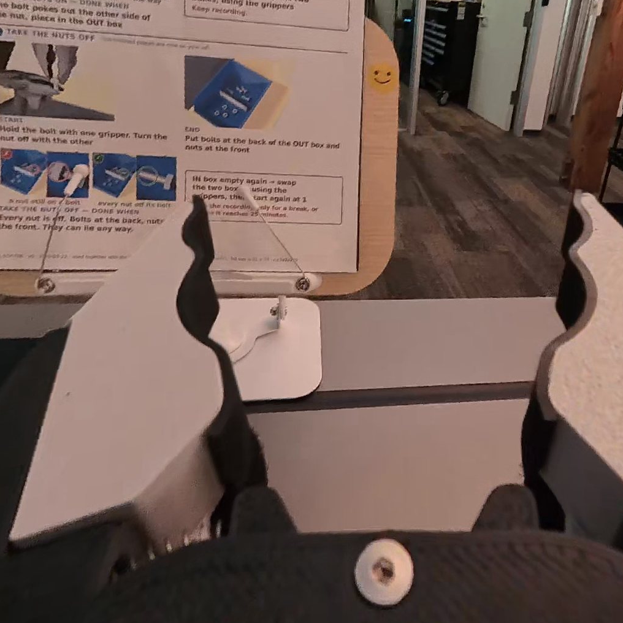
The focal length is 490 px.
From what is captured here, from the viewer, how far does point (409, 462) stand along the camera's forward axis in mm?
440

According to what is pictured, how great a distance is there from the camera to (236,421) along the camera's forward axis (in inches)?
3.17

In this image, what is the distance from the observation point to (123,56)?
37.7 centimetres

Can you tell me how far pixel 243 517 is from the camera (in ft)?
0.21

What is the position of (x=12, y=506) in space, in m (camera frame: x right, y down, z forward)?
(-0.034, 0.022, 0.071)

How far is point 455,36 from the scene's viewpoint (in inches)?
168.88

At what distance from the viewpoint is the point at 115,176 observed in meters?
0.40

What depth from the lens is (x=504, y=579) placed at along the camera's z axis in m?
0.05

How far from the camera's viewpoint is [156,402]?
0.261 feet

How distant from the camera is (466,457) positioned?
441 millimetres
